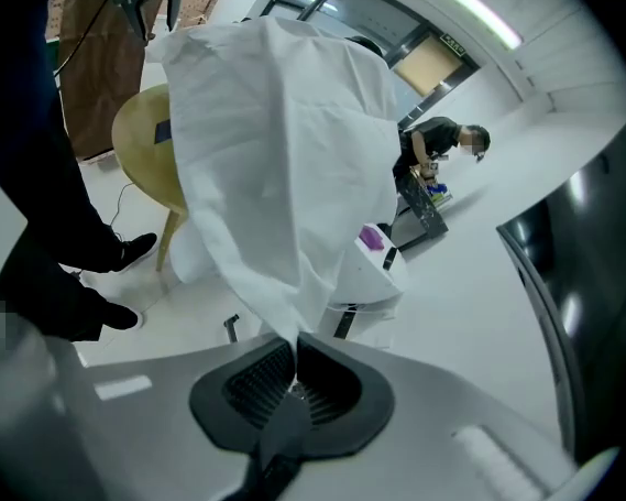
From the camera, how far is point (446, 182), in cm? ~158.6 cm.
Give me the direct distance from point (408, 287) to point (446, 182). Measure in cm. ~151.7 cm.
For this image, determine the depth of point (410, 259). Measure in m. ~1.179 m.
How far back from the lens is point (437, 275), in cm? ~84.6 cm.
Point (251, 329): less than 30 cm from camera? No.
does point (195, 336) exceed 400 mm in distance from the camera Yes.
